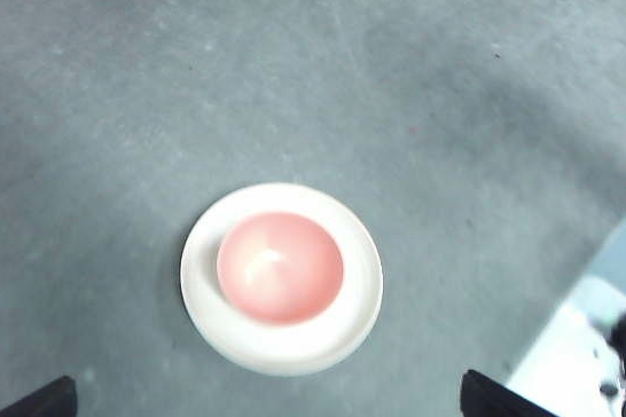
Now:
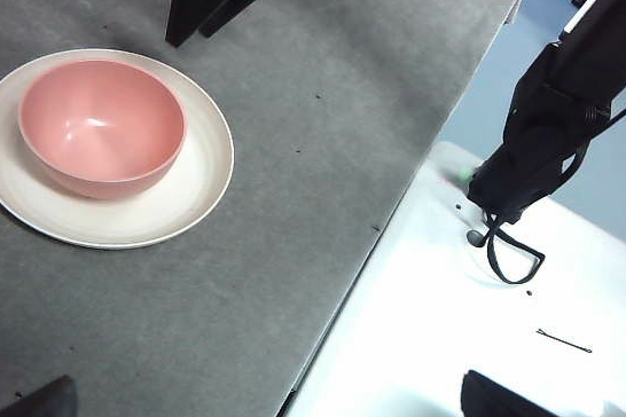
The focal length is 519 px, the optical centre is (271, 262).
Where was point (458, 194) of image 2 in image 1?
[598, 341]
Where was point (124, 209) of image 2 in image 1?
[286, 330]
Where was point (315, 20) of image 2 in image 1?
[478, 138]
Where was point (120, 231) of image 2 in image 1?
[281, 351]
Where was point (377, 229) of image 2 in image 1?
[508, 367]
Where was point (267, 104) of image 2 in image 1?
[419, 231]
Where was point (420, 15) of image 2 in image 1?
[590, 130]
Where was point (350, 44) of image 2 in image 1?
[509, 165]
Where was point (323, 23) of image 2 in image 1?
[485, 142]
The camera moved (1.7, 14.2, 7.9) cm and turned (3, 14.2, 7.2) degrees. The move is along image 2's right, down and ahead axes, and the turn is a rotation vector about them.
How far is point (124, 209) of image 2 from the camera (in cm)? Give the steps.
In image 1: (286, 330)
Lens distortion: small
Corrected for the turn = (286, 330) rotated by (-3, -14.2, -7.2) degrees = (166, 366)
Shift in y = 366 - 209 = 157 px
Pixels from centre = 366 - 262 = 104 px
Depth = (focal length · move down - pixels from centre · move ahead) / shift = (519 · 14.2 - 104 · 7.9) / 157 = (7369.8 - 821.6) / 157 = 6548.2 / 157 = 41.7 cm
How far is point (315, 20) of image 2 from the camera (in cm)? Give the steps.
In image 1: (478, 138)
Lens distortion: small
Corrected for the turn = (478, 138) rotated by (-3, -14.2, -7.2) degrees = (325, 158)
Shift in y = 158 - 20 = 138 px
Pixels from centre = 158 - 262 = -104 px
Depth = (focal length · move down - pixels from centre · move ahead) / shift = (519 · 14.2 - (-104) · 7.9) / 138 = (7369.8 - (-821.6)) / 138 = 8191.4 / 138 = 59.4 cm
